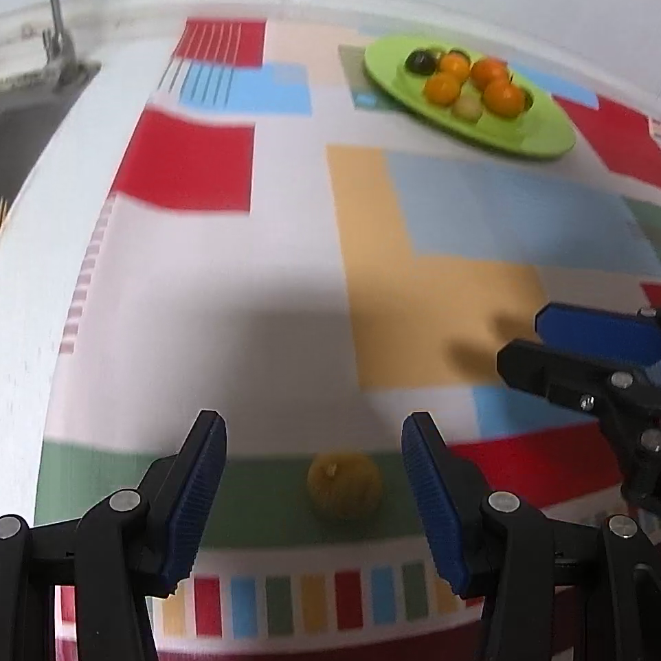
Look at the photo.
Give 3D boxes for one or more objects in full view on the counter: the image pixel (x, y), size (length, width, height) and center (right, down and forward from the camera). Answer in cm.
- round yellow-brown fruit: [341, 486], [2.8, 2.4, 1.9], [0.5, 6.1, 15.4] cm

